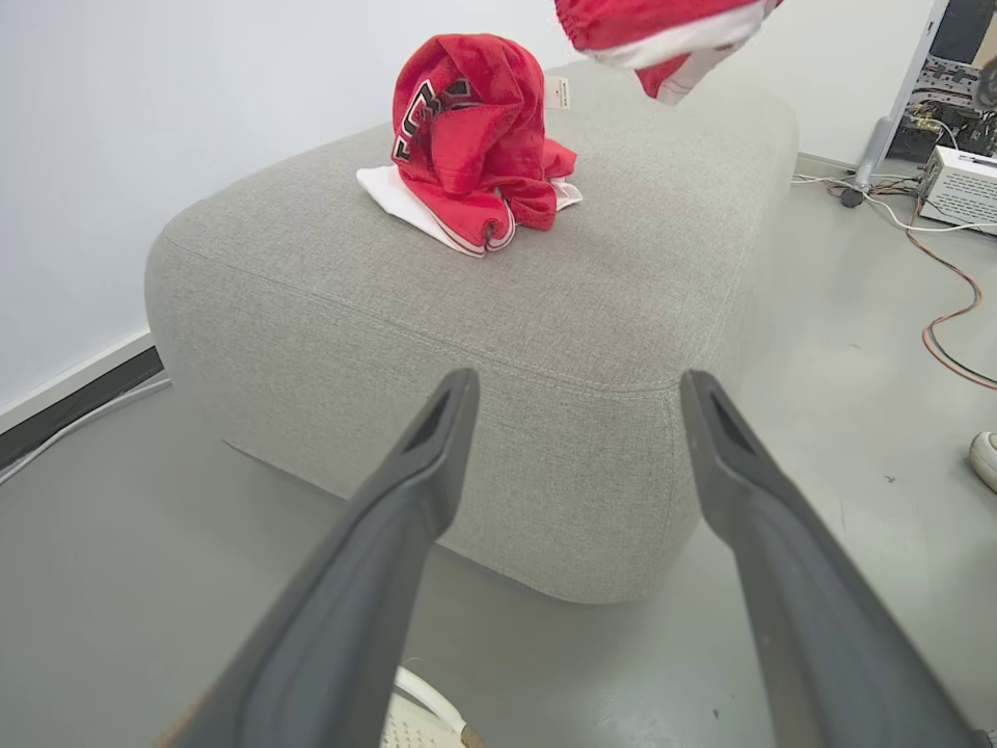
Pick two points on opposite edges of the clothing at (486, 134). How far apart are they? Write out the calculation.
True span ≈ 12.2 cm
Opposite edges: (399, 170), (542, 112)
Span in the image = sqrt((542 - 399)^2 + (170 - 112)^2) = 154 px
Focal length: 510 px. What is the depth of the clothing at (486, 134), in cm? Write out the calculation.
Distance from the camera = focal length * true span / span in the image = 510 * 12.2 / 154 = 40.4 cm
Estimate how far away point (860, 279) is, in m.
1.16
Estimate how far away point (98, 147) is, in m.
0.56
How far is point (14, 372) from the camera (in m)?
0.56
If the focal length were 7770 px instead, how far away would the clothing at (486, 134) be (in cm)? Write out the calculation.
Distance from the camera = focal length * true span / span in the image = 7770 * 12.2 / 154 = 615.5 cm
